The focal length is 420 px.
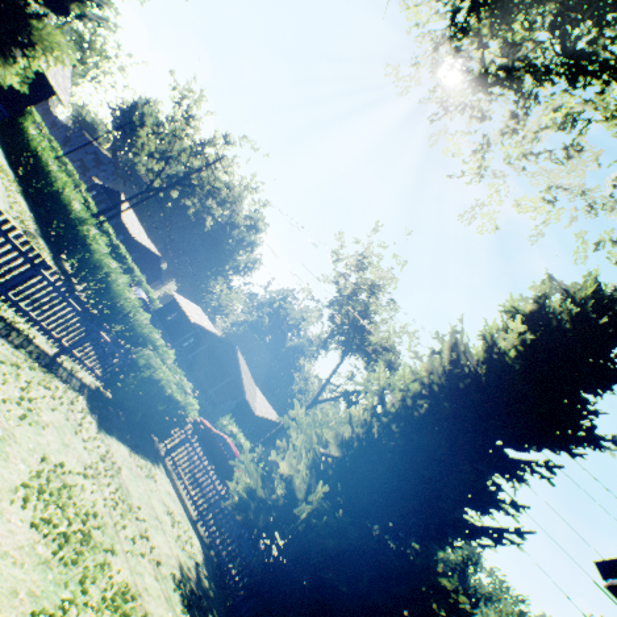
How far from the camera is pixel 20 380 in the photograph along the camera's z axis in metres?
7.35

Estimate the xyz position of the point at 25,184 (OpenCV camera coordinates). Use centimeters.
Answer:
(-1605, -699, 2259)

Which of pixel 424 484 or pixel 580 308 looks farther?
pixel 580 308

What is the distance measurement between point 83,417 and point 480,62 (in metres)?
14.3

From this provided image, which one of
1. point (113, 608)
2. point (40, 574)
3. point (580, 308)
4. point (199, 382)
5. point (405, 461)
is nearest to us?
point (40, 574)

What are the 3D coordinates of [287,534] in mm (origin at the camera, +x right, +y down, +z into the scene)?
(-538, 5361, 10058)

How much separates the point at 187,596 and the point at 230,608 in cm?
290

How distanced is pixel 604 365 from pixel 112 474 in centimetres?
1416

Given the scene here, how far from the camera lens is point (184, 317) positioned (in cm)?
5333

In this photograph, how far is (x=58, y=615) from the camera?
464 cm

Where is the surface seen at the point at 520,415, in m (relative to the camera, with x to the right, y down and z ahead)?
(5.81, 2.95, 12.20)

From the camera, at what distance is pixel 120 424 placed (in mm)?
11852

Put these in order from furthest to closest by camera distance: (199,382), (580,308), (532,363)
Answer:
(199,382), (580,308), (532,363)

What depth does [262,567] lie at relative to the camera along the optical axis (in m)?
9.89

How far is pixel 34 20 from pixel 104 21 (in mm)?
4294

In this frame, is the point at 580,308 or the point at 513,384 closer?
the point at 513,384

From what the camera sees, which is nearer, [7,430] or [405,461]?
[7,430]

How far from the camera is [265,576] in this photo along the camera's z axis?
9989 millimetres

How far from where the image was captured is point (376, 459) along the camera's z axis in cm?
1127

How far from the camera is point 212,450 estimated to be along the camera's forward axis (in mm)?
26059

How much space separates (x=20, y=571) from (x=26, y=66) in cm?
2751

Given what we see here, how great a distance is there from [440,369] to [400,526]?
15.0 feet

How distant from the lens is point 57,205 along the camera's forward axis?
816 inches
